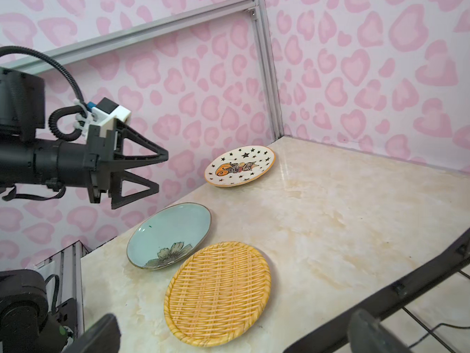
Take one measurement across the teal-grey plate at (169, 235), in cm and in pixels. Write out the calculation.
Physical span ≈ 19.6 cm
Opposite edges: (128, 259), (210, 214)
Span in pixels = √((210 - 128)² + (259 - 214)²) = 94 px
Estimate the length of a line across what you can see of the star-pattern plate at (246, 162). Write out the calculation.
Physical span ≈ 21.5 cm
Opposite edges: (204, 176), (274, 156)
Span in pixels = √((274 - 204)² + (176 - 156)²) = 73 px
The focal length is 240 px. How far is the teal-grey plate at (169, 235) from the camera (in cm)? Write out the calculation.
Distance from the camera = focal length · physical span / span in pixels = 240 · 19.6 / 94 = 50.0 cm
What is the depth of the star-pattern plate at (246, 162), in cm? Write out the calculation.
Distance from the camera = focal length · physical span / span in pixels = 240 · 21.5 / 73 = 70.7 cm
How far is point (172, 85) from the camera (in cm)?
66.5
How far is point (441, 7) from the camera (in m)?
0.407
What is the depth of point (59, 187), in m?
0.303
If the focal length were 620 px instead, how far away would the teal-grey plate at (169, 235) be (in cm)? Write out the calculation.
Distance from the camera = focal length · physical span / span in pixels = 620 · 19.6 / 94 = 129.3 cm
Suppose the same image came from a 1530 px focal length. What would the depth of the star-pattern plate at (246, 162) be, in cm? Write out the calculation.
Distance from the camera = focal length · physical span / span in pixels = 1530 · 21.5 / 73 = 450.6 cm
